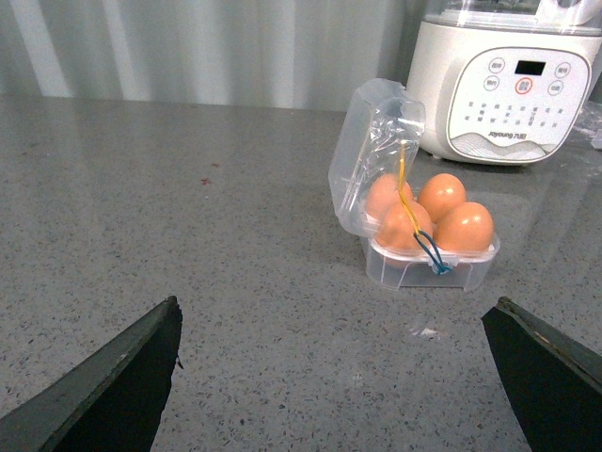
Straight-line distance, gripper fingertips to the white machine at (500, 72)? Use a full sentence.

From the fingertips, the distance to the white machine at (500, 72) comes to 43.2cm.

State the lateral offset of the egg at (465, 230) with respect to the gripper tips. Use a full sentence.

In the left-right direction, the egg at (465, 230) is displaced from the claw by 10.6cm to the right.

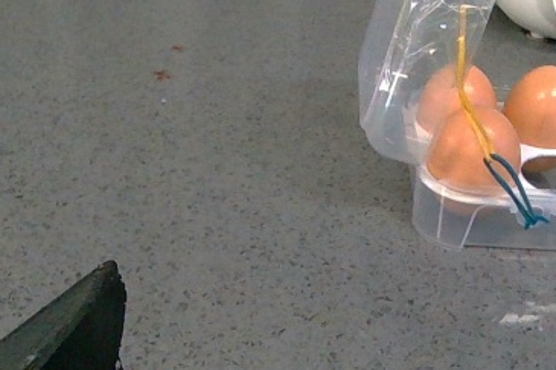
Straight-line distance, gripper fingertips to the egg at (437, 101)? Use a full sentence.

From the fingertips, the distance to the egg at (437, 101) comes to 17.4cm.

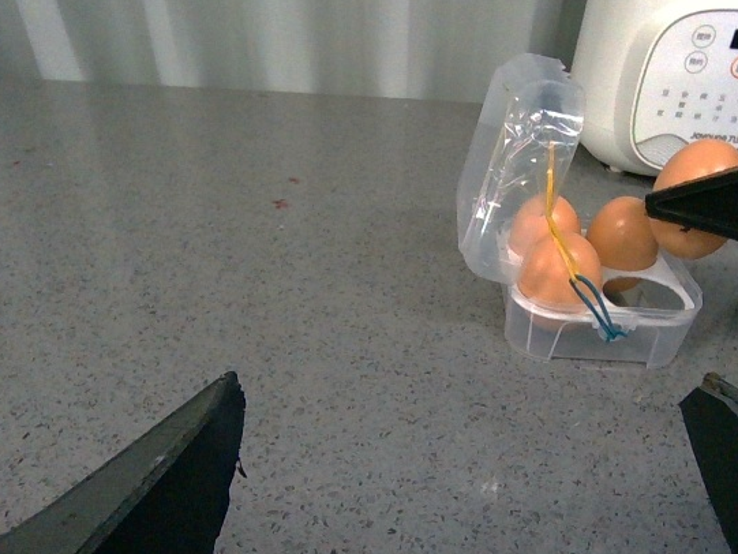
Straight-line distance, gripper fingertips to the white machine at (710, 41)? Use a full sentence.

From the fingertips, the distance to the white machine at (710, 41) comes to 43.3cm.

